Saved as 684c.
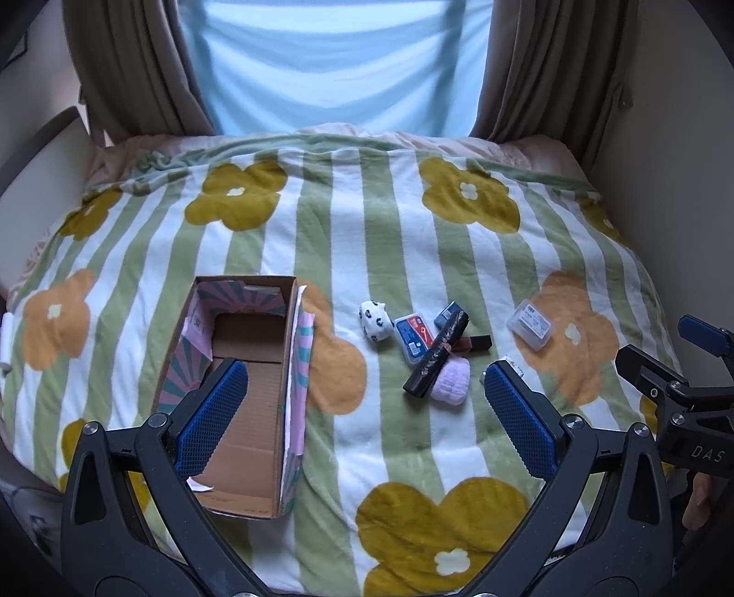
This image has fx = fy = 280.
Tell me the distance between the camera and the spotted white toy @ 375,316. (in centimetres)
43.1 centimetres

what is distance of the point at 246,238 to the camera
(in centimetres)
51.7 centimetres

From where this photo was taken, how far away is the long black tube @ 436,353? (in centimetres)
38.3 centimetres

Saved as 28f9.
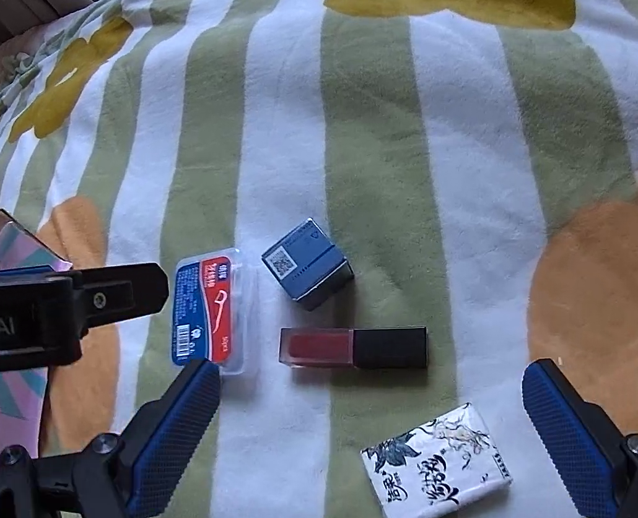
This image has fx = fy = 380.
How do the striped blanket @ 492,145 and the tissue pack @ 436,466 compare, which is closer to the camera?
the tissue pack

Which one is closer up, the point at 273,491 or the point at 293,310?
the point at 273,491

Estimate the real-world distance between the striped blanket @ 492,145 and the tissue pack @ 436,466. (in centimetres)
18.7 centimetres

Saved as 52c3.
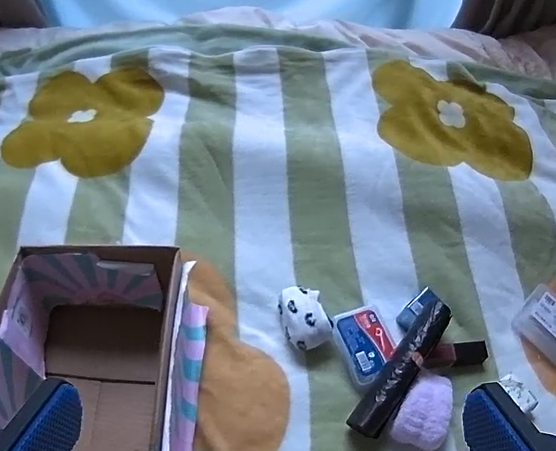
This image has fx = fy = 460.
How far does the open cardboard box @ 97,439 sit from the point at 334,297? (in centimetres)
28.2 centimetres

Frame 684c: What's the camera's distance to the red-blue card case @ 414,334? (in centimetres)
42.5 centimetres

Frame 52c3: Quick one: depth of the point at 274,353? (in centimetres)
43.9 centimetres

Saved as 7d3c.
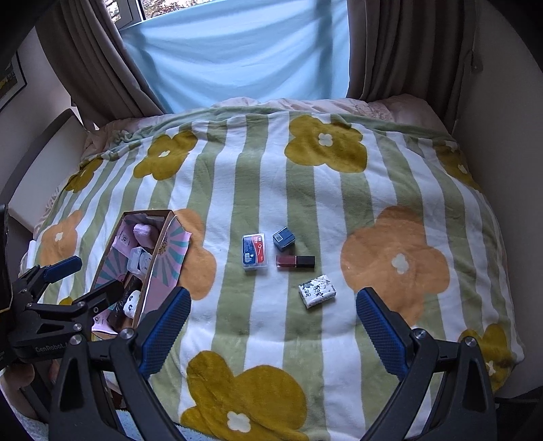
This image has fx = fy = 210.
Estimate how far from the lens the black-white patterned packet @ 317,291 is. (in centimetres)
37.1 centimetres

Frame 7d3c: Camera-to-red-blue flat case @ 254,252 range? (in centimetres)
42.6 centimetres

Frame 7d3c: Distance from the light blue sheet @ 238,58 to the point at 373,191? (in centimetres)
87.6 centimetres

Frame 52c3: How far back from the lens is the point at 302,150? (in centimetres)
56.7 centimetres

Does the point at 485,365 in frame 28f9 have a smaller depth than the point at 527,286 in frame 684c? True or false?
true

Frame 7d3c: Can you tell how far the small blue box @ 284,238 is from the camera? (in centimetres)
43.0 centimetres

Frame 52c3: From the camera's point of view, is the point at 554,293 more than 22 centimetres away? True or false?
true

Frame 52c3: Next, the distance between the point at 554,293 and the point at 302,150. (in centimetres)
35.3 centimetres

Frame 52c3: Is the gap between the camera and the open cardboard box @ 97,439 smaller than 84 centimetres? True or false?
true

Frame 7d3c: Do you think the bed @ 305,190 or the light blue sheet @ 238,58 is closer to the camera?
the bed

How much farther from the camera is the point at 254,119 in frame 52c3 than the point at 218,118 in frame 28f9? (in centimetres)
33.8 centimetres

